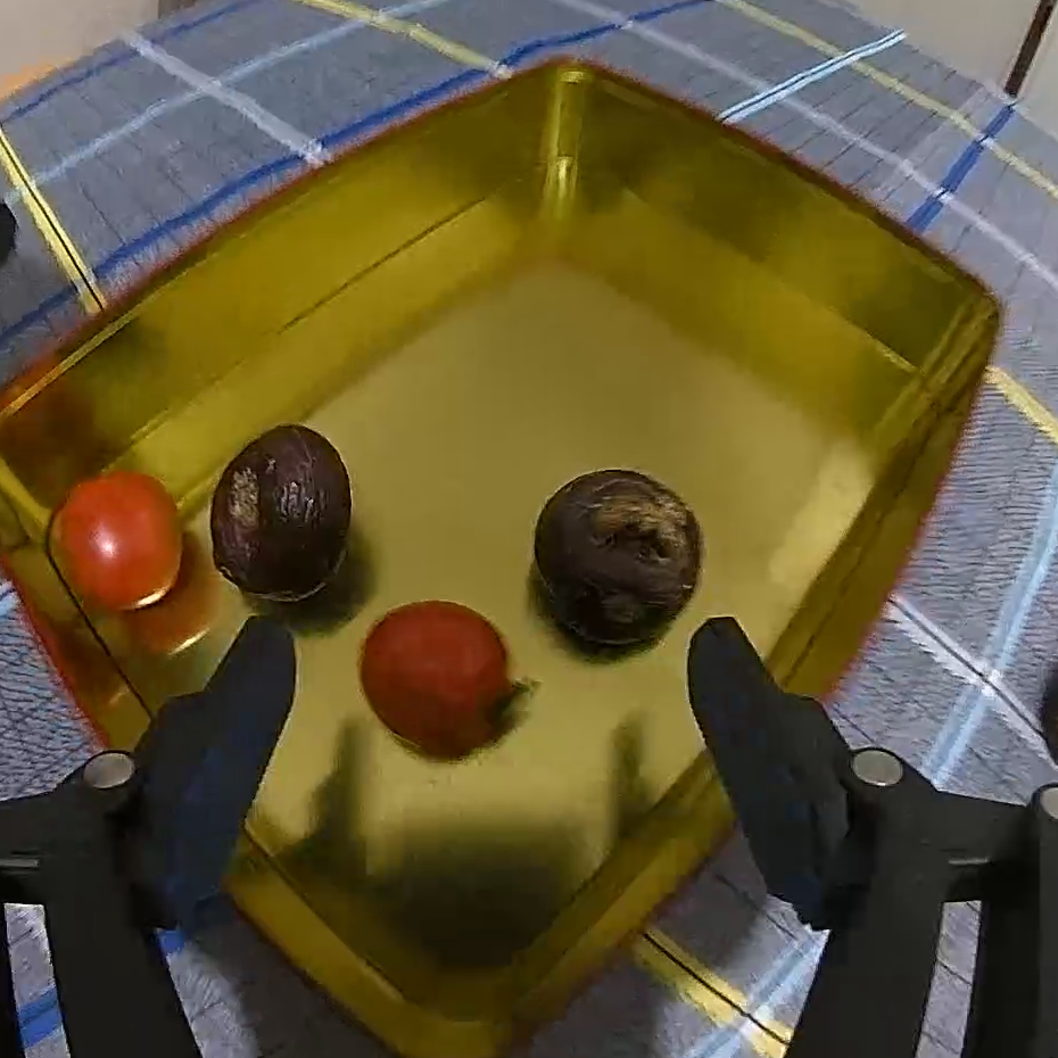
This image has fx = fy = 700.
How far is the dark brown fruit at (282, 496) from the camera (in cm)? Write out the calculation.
Actual span ≈ 4.0 cm
Edges: (266, 597), (295, 425)
Span in pixels = √((295 − 266)² + (597 − 425)²) = 174 px
Depth = focal length × actual span ÷ span in pixels = 700 × 4.0 ÷ 174 = 16.1 cm
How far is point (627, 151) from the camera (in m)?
0.238
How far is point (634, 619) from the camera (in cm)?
14.8
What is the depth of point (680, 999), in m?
0.115
